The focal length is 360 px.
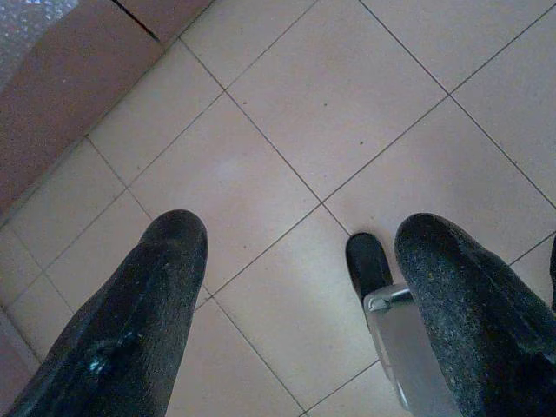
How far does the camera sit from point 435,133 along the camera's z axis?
2.080 feet

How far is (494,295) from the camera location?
65 millimetres

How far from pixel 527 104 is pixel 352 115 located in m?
0.300

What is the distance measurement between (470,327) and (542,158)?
683mm

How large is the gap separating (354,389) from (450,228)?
693 millimetres

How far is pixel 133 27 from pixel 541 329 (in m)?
0.669

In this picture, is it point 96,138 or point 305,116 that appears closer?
point 305,116

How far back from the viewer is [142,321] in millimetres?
61

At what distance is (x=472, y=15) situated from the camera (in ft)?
1.993

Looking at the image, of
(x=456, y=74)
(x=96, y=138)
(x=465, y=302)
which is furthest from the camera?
(x=96, y=138)

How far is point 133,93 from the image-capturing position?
73.2 centimetres

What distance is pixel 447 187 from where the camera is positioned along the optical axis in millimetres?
635

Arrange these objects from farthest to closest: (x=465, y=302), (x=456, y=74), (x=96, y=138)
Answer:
(x=96, y=138)
(x=456, y=74)
(x=465, y=302)

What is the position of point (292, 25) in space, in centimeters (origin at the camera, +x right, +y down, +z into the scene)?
(2.1, -35.1, 65.9)

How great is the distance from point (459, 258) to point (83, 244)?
0.870 m

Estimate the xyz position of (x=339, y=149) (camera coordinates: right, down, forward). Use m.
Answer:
(0.108, -0.112, 0.655)

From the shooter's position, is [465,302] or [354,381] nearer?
[465,302]

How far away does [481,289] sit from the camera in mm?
67

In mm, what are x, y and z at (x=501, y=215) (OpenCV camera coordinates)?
(393, 11, 619)

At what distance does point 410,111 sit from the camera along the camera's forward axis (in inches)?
24.67

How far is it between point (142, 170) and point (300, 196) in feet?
1.143

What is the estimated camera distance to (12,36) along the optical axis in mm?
413

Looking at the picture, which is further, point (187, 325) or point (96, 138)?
point (96, 138)
